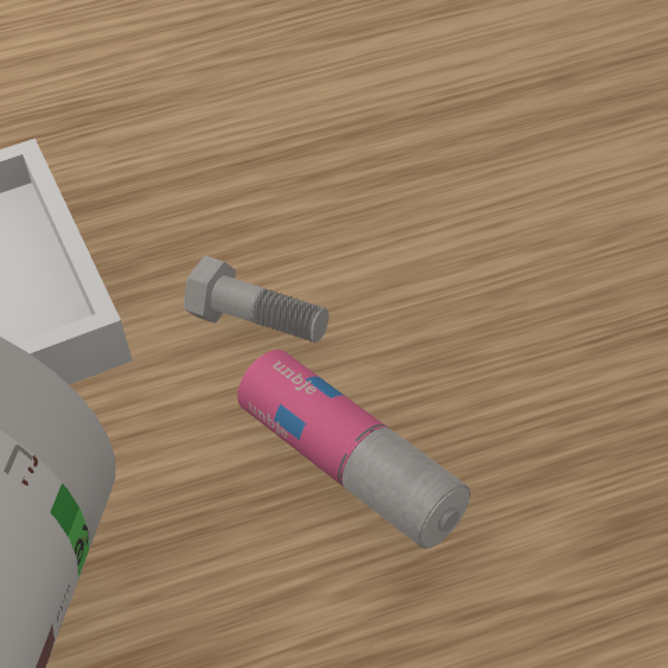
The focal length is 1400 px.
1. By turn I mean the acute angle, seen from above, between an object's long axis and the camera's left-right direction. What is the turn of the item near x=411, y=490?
~45 deg
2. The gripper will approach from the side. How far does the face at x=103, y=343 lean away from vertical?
~0 deg
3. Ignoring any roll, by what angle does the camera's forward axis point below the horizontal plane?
~48 deg
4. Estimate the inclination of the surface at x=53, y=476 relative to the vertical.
~20 deg
